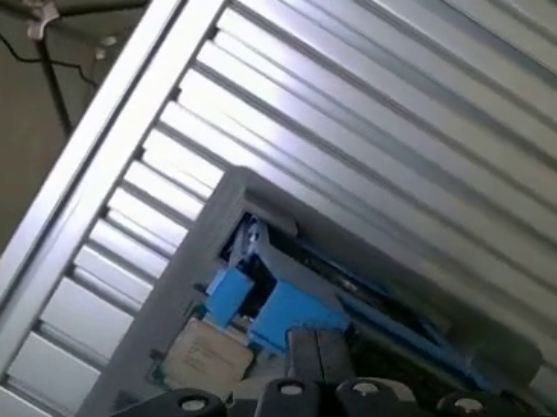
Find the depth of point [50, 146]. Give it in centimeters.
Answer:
119.0
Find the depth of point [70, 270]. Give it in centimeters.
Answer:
35.2
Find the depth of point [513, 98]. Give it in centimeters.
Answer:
33.9
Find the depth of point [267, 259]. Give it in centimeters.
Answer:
21.1
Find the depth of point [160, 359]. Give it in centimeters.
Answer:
33.9
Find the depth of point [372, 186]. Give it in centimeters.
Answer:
34.5
